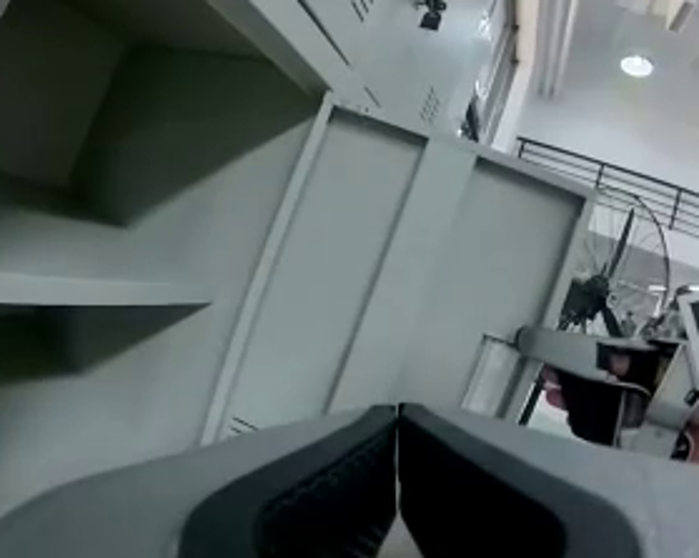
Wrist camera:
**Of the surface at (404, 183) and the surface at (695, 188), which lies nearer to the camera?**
surface at (404, 183)

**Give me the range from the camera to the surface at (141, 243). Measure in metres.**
0.424

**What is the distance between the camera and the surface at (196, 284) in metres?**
0.364

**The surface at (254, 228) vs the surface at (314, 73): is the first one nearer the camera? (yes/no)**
no

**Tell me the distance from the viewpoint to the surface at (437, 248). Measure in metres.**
0.323

